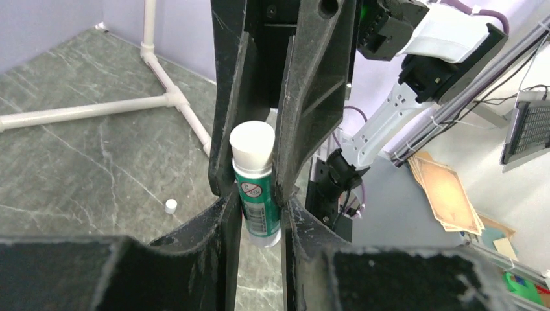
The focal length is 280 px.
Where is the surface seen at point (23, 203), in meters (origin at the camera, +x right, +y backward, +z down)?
(-0.401, -0.442, 0.074)

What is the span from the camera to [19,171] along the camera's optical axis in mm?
469

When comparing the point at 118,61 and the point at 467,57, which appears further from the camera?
the point at 118,61

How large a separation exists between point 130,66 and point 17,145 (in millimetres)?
335

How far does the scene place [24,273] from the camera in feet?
0.103

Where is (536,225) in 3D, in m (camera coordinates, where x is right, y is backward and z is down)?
(1.221, -1.290, 0.319)

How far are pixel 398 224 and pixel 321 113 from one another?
2.318 feet

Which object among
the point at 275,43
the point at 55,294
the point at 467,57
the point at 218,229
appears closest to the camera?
the point at 55,294

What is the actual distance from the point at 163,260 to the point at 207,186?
1.866 feet

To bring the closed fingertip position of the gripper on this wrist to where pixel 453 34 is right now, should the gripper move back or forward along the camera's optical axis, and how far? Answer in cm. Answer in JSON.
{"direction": "forward", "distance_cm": 19.5}

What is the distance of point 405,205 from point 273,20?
800 mm

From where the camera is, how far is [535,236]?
133.0 centimetres

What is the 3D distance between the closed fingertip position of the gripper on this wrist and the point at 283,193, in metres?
0.037

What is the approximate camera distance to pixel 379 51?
0.826 feet

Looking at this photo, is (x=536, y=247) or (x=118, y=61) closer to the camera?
(x=118, y=61)

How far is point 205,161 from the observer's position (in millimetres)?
636

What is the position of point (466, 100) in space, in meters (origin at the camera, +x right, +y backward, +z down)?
(0.518, -0.749, -0.155)

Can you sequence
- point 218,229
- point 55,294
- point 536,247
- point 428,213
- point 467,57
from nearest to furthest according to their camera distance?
point 55,294 < point 218,229 < point 467,57 < point 428,213 < point 536,247

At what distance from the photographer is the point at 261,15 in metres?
0.143

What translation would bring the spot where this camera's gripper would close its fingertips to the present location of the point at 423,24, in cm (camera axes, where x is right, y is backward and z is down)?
(17.0, -15.5, -16.3)

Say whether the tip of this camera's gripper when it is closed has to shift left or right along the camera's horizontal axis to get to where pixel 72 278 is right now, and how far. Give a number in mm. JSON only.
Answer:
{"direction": "left", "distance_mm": 17}

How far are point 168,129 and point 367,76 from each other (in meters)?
0.549

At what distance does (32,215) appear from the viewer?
436 millimetres

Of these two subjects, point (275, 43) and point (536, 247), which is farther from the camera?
point (536, 247)

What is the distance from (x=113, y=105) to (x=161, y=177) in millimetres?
198

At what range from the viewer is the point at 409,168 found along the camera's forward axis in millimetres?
950

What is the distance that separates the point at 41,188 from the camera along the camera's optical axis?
466 mm
